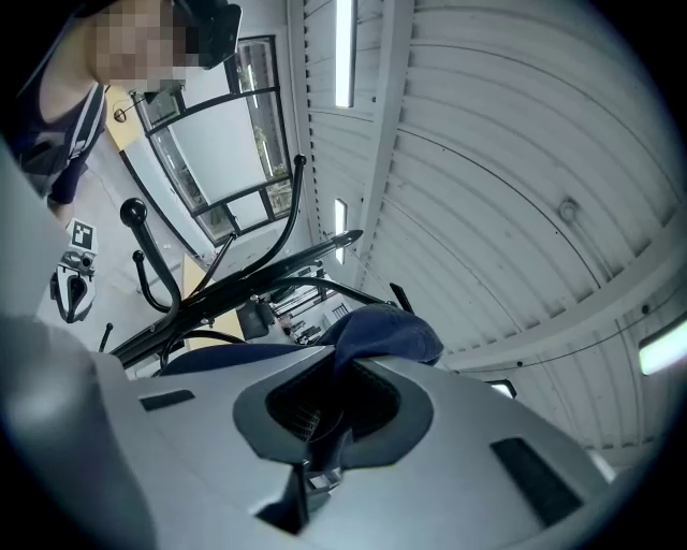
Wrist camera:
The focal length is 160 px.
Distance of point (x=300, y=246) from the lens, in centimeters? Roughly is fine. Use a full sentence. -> Looking through the camera, point (x=300, y=246) is about 440 cm away.
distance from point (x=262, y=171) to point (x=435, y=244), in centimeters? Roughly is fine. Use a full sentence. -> The distance of point (x=262, y=171) from point (x=435, y=244) is about 316 cm.
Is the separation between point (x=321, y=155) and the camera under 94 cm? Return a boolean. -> false
